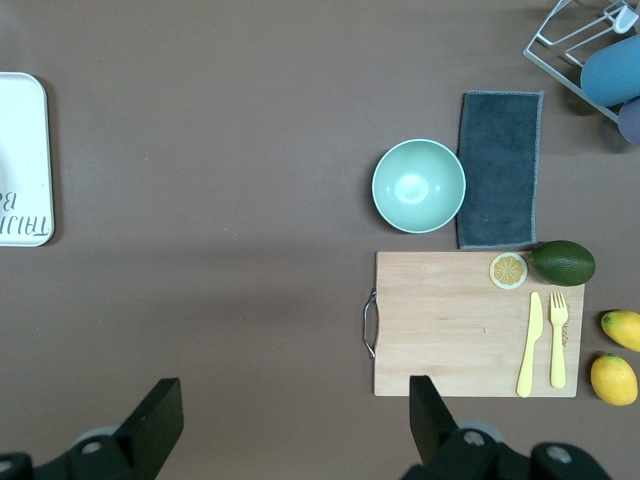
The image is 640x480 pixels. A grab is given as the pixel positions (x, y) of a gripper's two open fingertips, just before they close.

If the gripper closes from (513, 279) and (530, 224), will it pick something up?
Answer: No

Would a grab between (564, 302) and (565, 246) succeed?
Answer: No

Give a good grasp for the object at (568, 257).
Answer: [[548, 289], [567, 233]]

